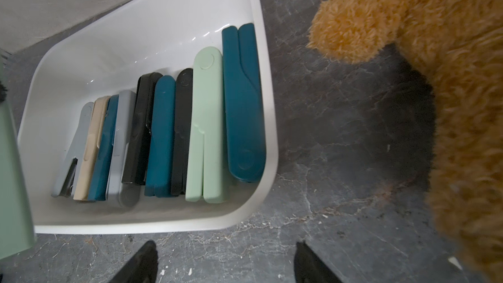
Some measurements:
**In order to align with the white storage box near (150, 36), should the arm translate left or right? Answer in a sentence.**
To grasp the white storage box near (150, 36), the jaws have to slide left.

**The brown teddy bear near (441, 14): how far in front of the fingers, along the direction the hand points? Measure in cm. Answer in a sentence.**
Along the tool axis, the brown teddy bear near (441, 14) sits beyond the tool tip by 8.2 cm.

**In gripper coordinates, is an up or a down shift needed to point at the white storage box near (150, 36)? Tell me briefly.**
It's up.

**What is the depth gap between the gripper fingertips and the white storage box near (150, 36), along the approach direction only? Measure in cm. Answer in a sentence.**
Ignoring sideways offset, the white storage box near (150, 36) is ahead of the fingertips along the approach axis by 23.4 cm.

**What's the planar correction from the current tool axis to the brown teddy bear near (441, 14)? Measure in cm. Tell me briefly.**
Go 13.6 cm right and 10.2 cm up.

